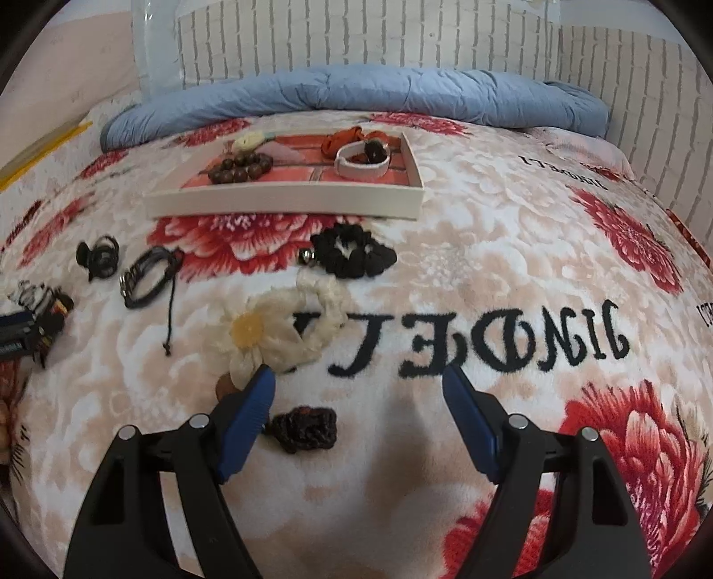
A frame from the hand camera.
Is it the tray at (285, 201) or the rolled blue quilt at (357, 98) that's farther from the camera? That's the rolled blue quilt.
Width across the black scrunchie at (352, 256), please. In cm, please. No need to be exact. Close to 7 centimetres.
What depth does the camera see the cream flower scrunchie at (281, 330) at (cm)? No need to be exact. Around 14 centimetres.
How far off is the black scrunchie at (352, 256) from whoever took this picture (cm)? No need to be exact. About 19 centimetres from the camera.
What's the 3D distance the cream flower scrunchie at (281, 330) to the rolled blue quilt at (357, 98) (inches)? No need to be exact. The distance is about 31 inches.
